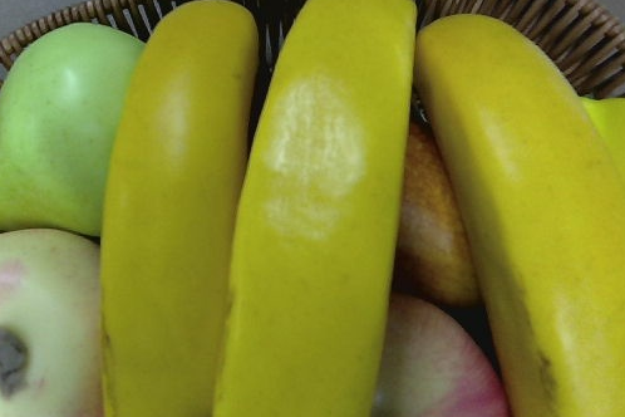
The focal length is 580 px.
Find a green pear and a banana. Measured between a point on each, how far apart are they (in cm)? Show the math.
Green pear: at (34, 171), depth ≈ 18.8 cm
Banana: at (315, 231), depth ≈ 12.3 cm
Difference in the image plane ≈ 8.2 cm
Depth difference = 18.8 - 12.3 = 6.5 cm
Distance = √(difference in the image plane² + depth difference²) = √(8.2² + 6.5²) = 10.5 cm
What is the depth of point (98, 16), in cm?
22.3
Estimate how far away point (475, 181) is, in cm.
14.3
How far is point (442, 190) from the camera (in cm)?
15.9
